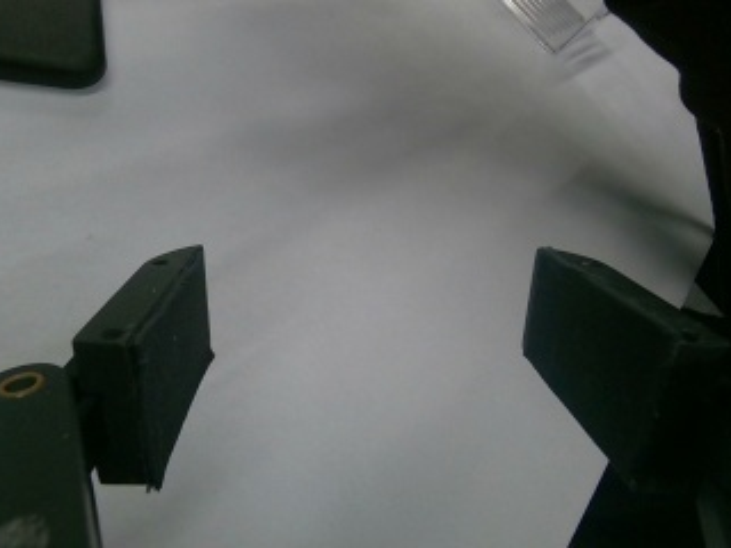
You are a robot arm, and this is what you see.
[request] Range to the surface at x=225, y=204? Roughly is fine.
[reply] 18 cm or so.
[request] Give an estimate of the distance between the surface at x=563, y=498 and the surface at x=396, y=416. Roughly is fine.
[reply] Somewhere around 8 cm.
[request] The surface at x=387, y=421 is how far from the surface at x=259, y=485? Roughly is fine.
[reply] Looks like 5 cm.
